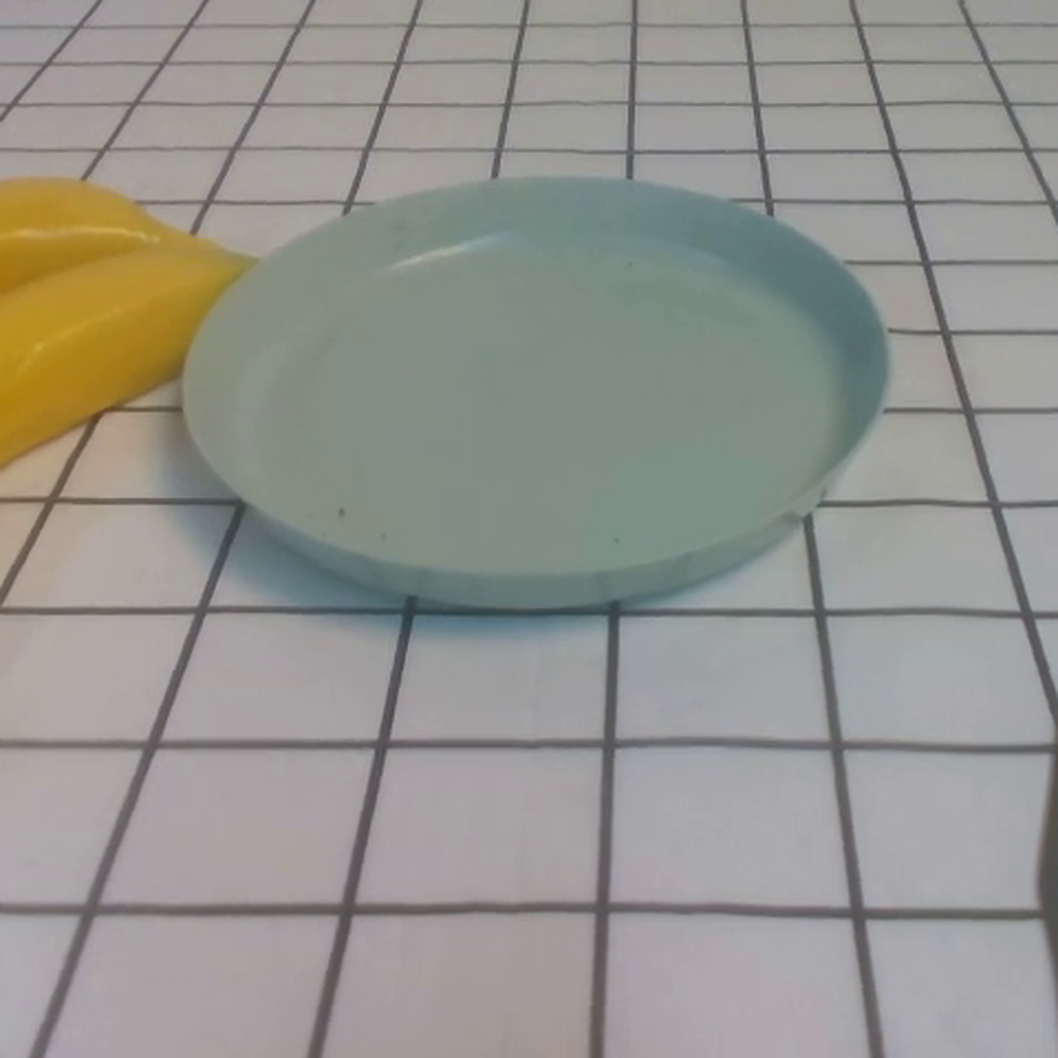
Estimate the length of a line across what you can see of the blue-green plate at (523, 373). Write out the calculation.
Physical size ≈ 19.1 cm
Opposite edges: (181, 393), (884, 393)
Size in pixels = 884 − 181 = 703 px
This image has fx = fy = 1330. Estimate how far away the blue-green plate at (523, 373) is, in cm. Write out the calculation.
Depth = focal length × physical size ÷ size in pixels = 1330 × 19.1 ÷ 703 = 36.1 cm
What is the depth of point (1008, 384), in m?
0.398
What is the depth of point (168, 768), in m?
0.292
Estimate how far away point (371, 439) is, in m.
0.375
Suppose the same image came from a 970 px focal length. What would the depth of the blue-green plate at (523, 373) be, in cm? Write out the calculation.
Depth = focal length × physical size ÷ size in pixels = 970 × 19.1 ÷ 703 = 26.4 cm
